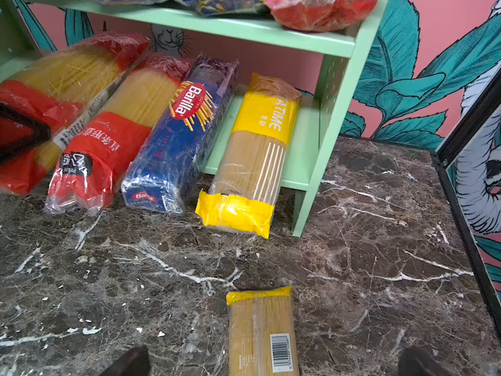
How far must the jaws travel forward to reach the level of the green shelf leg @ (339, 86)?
19.1 centimetres.
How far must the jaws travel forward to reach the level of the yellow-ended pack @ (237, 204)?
16.5 centimetres.
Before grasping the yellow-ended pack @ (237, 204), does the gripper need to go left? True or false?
True.
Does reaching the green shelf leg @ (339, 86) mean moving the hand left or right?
Right.
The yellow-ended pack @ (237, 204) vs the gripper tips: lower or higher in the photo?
Higher.
